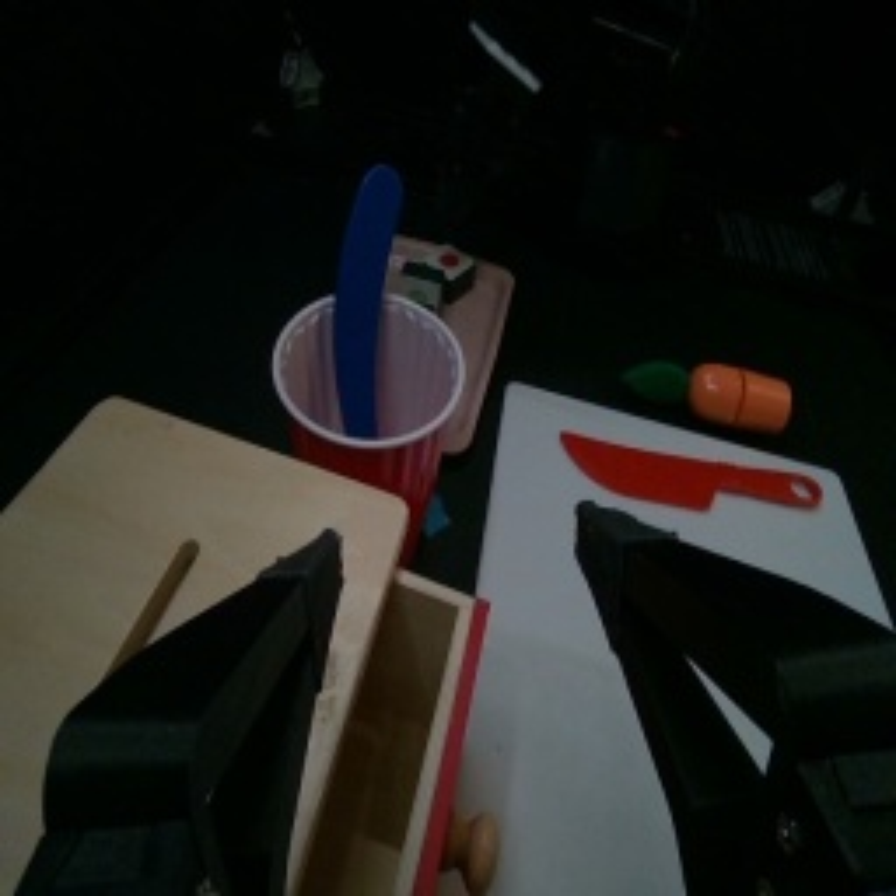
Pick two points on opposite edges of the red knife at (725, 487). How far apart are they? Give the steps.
Real span ≈ 17.4 cm
Endpoints: (574, 460), (815, 503)
Span in pixels = sqrt((815 - 574)^2 + (503 - 460)^2) = 245 px
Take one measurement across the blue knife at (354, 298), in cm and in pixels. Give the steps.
Real span ≈ 2.2 cm
Endpoints: (339, 297), (380, 302)
Span in pixels = sqrt((380 - 339)^2 + (302 - 297)^2) = 41 px
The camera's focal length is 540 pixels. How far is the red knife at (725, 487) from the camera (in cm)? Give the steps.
Distance = focal length * real span / span in pixels = 540 * 17.4 / 245 = 38.4 cm
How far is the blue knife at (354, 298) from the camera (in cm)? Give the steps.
Distance = focal length * real span / span in pixels = 540 * 2.2 / 41 = 29.0 cm
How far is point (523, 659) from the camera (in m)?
0.30
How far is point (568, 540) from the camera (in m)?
0.35
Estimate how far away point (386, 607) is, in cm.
22.2
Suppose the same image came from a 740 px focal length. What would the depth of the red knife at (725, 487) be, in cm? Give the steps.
Distance = focal length * real span / span in pixels = 740 * 17.4 / 245 = 52.6 cm
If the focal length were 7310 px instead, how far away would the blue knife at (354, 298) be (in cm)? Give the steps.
Distance = focal length * real span / span in pixels = 7310 * 2.2 / 41 = 392.2 cm
